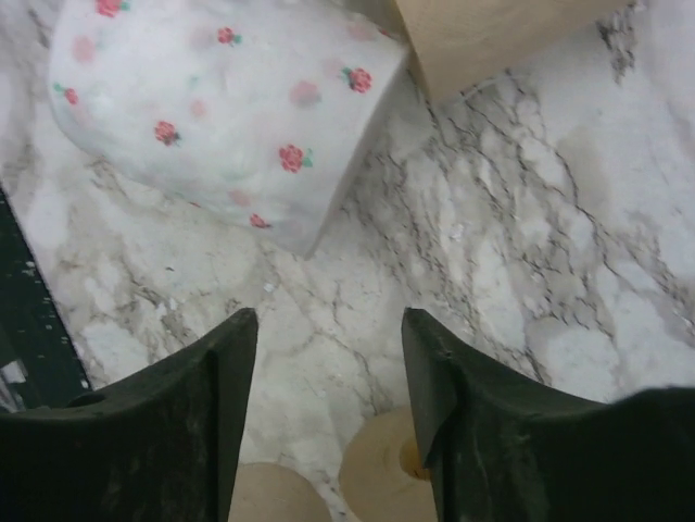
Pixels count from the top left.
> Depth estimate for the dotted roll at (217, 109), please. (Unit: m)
around 0.15 meters
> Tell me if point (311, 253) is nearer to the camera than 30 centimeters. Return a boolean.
true
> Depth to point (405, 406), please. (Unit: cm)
around 29 centimeters
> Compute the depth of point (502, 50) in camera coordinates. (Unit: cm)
around 16 centimeters
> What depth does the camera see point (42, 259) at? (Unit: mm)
around 285 millimeters
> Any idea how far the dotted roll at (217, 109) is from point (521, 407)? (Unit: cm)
around 13 centimeters
